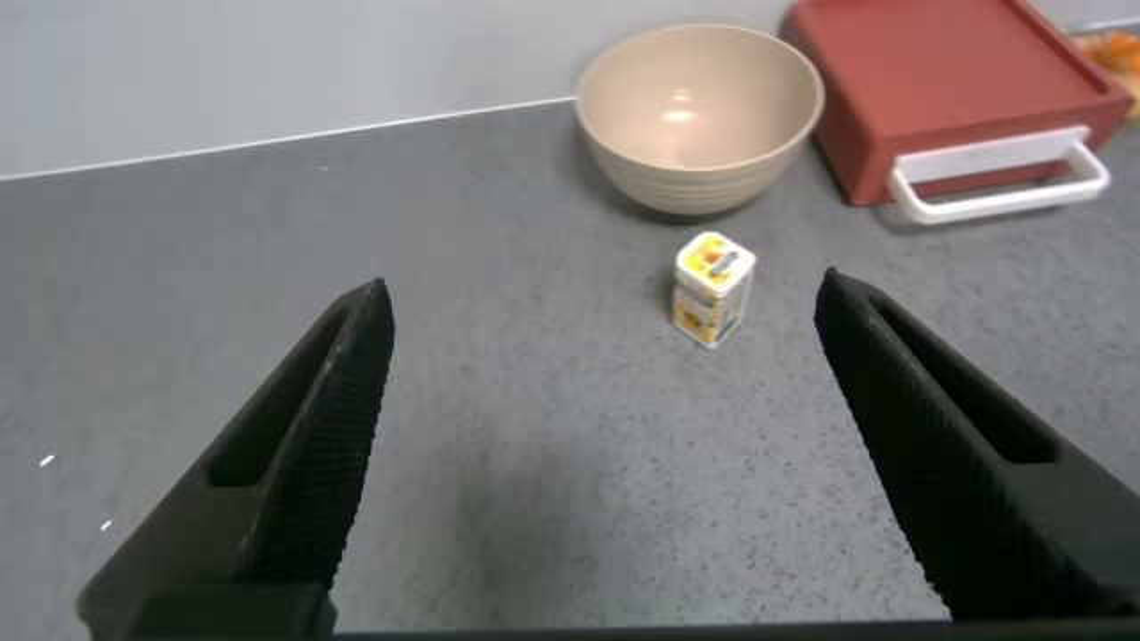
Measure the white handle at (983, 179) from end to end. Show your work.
True size ≈ 15.6 cm
Edge pixels: (893, 194), (1098, 160)
Apparent size = √((1098 − 893)² + (194 − 160)²) = 208 px
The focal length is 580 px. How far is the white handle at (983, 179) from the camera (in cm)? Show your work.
Distance from the camera = focal length × true size / apparent size = 580 × 15.6 / 208 = 43.5 cm
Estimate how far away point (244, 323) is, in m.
0.520
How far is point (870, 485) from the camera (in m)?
0.377
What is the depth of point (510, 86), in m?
0.639
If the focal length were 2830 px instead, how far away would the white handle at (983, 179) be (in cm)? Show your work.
Distance from the camera = focal length × true size / apparent size = 2830 × 15.6 / 208 = 212.2 cm
